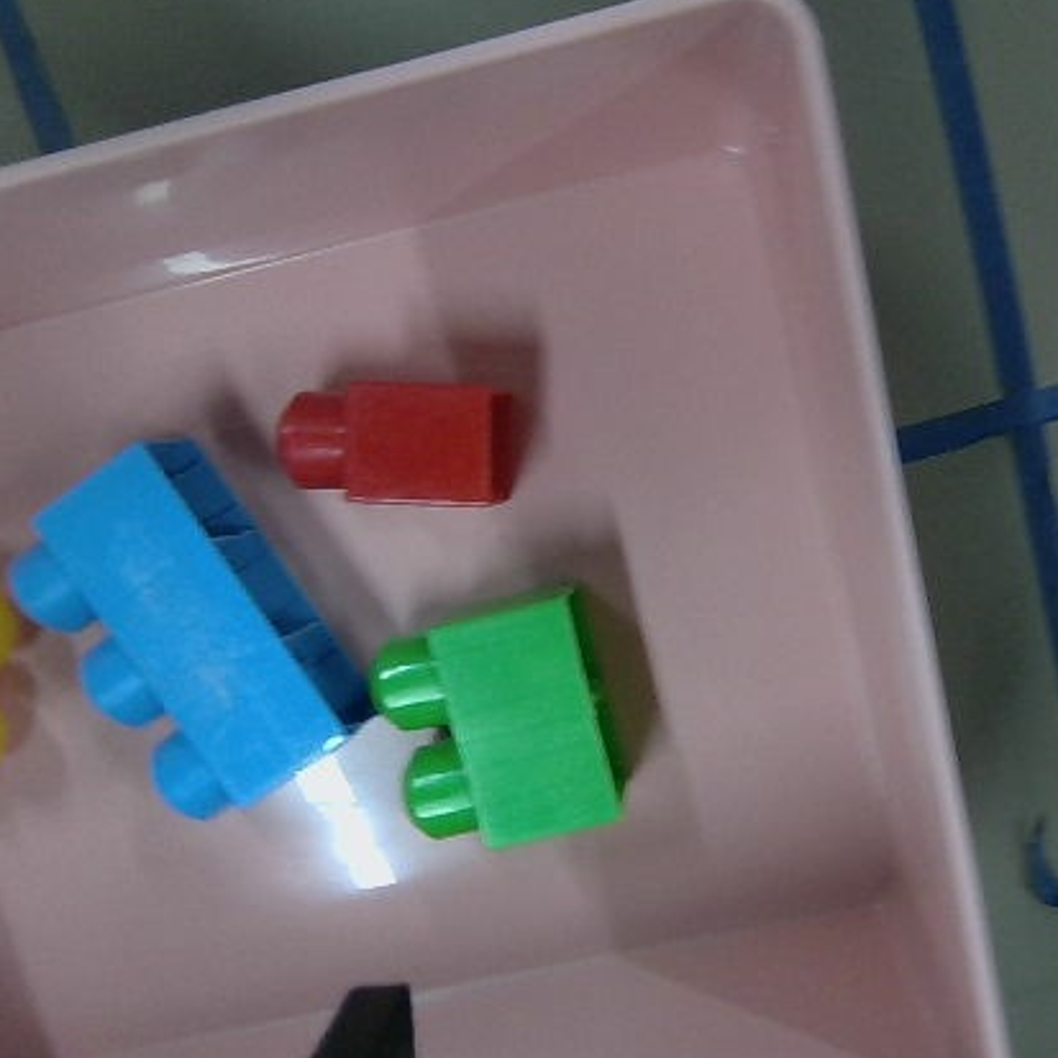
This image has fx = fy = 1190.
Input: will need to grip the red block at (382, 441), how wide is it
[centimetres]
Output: 3.0 centimetres
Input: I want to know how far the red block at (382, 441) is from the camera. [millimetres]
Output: 309 millimetres
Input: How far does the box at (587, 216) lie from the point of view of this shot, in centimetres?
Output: 32.7 centimetres
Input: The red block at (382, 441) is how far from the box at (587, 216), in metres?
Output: 0.084 metres
